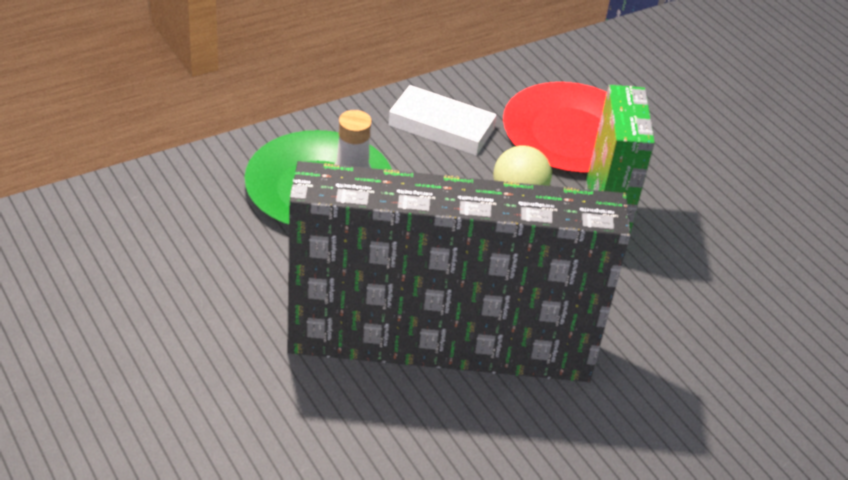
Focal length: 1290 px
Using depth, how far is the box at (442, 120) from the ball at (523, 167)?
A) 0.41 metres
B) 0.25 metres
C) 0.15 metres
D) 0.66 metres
C
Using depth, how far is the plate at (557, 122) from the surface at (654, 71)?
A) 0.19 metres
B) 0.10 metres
A
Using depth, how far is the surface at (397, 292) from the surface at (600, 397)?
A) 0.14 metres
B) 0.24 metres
B
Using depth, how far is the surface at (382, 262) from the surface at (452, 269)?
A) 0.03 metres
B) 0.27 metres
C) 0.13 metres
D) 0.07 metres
D
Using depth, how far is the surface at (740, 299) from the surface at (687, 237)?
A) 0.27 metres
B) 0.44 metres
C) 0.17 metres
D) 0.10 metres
D
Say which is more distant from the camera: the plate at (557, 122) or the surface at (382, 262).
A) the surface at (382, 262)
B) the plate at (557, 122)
B
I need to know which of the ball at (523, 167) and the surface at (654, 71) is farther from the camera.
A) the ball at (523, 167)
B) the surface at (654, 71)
B
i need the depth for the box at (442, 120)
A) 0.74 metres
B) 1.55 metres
B
